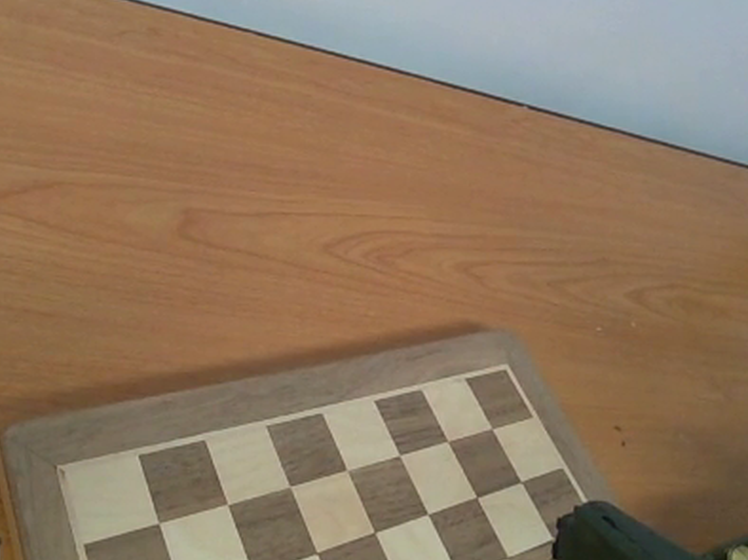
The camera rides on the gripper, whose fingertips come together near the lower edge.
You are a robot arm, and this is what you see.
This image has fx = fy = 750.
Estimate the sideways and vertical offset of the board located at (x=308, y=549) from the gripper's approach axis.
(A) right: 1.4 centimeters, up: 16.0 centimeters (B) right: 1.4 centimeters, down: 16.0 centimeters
B
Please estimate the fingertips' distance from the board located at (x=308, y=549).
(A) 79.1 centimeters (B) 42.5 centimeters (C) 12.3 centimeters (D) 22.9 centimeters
D
